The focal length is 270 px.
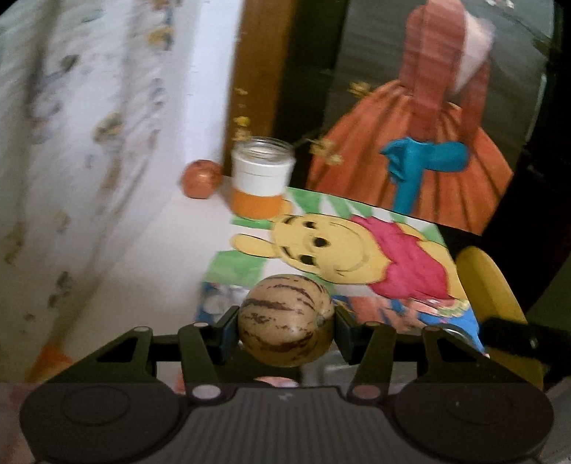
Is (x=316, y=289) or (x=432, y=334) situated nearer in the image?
(x=432, y=334)

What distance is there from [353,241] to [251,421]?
365mm

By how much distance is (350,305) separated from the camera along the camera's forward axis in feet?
0.90

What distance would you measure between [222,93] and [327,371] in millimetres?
419

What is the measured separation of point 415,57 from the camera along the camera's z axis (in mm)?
491

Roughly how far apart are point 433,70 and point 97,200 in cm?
69.9

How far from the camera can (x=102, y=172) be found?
19.0cm

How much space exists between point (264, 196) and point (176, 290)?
17.8 centimetres

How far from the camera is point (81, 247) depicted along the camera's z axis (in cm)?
18.4

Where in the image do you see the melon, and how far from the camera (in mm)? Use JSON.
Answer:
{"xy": [286, 320], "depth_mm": 121}

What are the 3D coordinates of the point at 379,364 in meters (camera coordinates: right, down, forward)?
(0.028, 0.040, 0.071)

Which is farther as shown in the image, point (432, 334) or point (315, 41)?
point (315, 41)

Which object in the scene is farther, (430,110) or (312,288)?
(430,110)

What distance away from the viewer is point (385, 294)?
31.6 centimetres

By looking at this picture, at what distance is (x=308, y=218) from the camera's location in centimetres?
42.7

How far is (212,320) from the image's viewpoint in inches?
9.64

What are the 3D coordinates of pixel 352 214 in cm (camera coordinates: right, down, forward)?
(11.3, -3.1, 45.3)

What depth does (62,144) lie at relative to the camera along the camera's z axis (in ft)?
0.47
